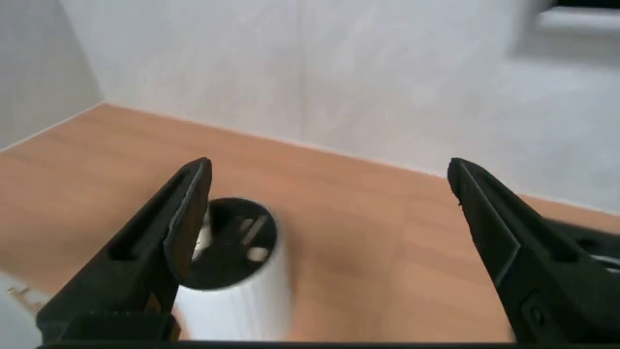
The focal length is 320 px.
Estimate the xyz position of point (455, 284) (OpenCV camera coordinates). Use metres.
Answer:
(0.263, 0.196, 0.565)

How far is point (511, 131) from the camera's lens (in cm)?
66.8

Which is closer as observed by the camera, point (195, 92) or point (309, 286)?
point (309, 286)

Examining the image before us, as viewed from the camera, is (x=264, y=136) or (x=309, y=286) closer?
(x=309, y=286)

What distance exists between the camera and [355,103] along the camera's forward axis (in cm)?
76.3

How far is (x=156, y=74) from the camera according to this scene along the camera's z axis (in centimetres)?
94.9

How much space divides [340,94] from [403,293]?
461mm

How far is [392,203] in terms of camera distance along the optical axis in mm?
739

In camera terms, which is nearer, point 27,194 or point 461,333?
point 461,333

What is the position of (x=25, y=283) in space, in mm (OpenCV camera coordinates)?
(-523, 200, 582)

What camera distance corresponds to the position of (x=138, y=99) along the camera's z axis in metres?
1.044

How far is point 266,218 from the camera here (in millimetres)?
441

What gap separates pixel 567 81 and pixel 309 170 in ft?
1.860

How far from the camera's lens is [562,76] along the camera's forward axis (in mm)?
579

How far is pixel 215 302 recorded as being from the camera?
1.151 feet

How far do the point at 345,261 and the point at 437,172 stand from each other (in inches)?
13.87

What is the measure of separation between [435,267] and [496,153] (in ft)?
1.010

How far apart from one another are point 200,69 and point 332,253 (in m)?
0.623

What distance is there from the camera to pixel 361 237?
656 millimetres

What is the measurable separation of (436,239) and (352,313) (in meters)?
0.247

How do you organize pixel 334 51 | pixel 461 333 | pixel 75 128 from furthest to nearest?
pixel 75 128 > pixel 334 51 > pixel 461 333

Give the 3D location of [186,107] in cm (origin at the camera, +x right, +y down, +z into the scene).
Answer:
(-38.0, -21.2, 98.3)

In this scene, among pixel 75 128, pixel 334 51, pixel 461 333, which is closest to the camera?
pixel 461 333
